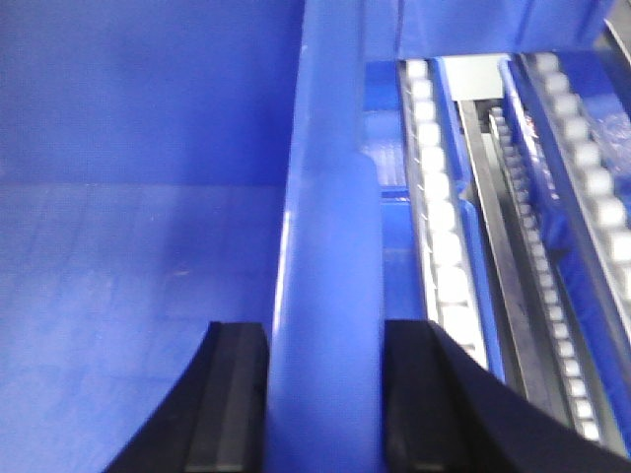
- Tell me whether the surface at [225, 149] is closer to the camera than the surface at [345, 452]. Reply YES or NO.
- NO
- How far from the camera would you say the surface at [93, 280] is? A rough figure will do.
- roughly 12 inches
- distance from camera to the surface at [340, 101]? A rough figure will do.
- roughly 5 inches
